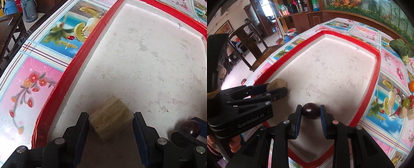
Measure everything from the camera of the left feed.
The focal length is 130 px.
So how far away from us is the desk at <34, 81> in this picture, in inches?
I'd say 5.3 in.

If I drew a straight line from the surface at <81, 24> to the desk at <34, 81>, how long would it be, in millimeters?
Best guess: 109 mm.

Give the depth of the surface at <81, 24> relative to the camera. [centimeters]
It's roughly 18.5 cm from the lens.

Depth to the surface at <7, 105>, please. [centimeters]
The camera is 11.6 cm from the surface at <7, 105>.

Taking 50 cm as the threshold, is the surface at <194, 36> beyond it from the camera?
no

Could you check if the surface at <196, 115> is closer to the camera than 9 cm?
no

